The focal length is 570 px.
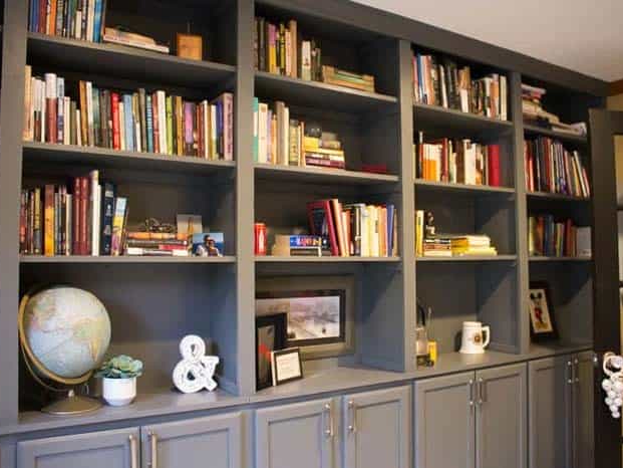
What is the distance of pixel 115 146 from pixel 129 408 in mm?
978

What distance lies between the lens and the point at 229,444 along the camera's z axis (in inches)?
87.5

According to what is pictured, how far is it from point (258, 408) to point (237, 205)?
83cm

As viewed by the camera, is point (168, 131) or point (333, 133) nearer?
point (168, 131)

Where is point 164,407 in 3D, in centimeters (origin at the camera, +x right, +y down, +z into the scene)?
(-55, 64, 212)

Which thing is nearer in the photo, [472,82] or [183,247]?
[183,247]

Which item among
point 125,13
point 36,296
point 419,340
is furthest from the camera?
point 419,340

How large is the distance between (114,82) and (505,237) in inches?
90.8

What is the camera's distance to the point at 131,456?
2012mm

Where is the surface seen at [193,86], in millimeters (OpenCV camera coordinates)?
(-532, -661, 2567)

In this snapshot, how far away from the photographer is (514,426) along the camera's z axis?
10.3 feet

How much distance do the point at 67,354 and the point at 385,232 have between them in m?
1.53

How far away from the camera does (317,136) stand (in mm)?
2767

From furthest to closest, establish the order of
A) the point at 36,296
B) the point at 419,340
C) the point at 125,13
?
the point at 419,340, the point at 125,13, the point at 36,296

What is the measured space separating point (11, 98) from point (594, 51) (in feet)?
9.93

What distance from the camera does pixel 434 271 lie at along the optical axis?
3.37 metres

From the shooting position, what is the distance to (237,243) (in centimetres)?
233

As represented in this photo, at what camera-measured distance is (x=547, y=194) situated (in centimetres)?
348

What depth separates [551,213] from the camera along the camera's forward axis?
12.9 feet

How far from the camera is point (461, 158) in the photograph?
3.17 m

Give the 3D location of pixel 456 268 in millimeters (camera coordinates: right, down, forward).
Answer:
(893, 212, 3479)

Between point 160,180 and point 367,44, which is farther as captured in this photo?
point 367,44

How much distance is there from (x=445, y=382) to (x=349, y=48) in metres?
1.83
